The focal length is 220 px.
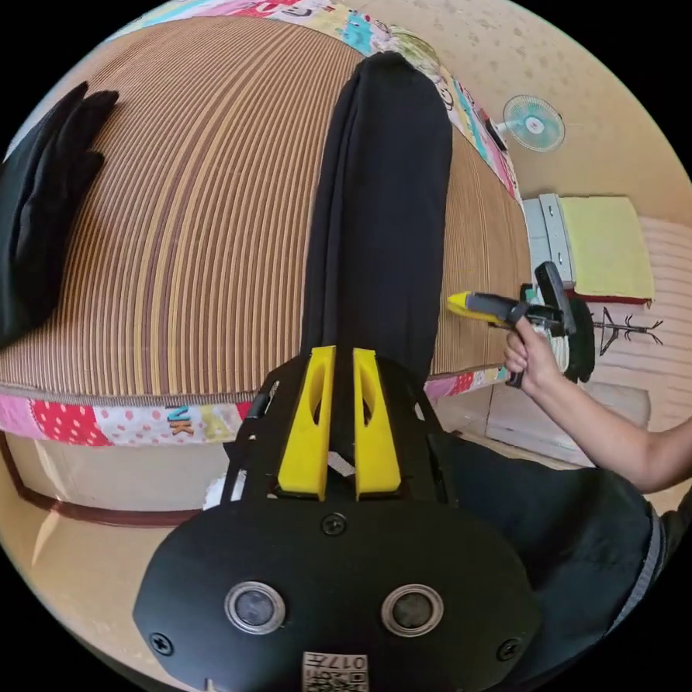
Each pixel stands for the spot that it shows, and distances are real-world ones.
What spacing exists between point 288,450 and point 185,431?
0.538 ft

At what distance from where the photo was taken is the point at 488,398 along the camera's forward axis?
1.912 metres

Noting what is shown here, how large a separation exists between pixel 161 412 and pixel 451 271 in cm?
45.6

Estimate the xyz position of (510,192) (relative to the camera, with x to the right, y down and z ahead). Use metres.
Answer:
(0.730, -0.692, 0.656)

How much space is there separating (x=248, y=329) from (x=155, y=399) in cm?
10.5

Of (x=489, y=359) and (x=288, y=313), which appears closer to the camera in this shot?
(x=288, y=313)

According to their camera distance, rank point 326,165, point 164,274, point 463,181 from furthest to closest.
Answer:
point 463,181, point 326,165, point 164,274

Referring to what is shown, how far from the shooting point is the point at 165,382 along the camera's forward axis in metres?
0.144

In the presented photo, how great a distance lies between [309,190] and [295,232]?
5.7cm

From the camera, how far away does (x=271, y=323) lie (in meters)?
0.193

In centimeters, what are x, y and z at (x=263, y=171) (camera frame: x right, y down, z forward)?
(-8.5, -18.0, 17.4)

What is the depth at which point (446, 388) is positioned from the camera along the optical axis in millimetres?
359

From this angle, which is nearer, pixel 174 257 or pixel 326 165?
pixel 174 257

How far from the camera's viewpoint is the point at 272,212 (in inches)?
7.29

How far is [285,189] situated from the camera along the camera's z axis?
0.189 m

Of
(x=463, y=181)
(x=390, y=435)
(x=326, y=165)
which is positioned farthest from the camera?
(x=463, y=181)

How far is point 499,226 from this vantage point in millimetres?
522

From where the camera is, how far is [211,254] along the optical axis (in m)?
0.160

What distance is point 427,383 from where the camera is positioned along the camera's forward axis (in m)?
0.318

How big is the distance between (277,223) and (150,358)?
0.550 ft

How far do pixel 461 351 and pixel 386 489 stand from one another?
1.285 feet

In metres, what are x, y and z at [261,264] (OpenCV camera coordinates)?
(-0.078, -0.075, 0.184)

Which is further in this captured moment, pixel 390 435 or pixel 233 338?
pixel 233 338
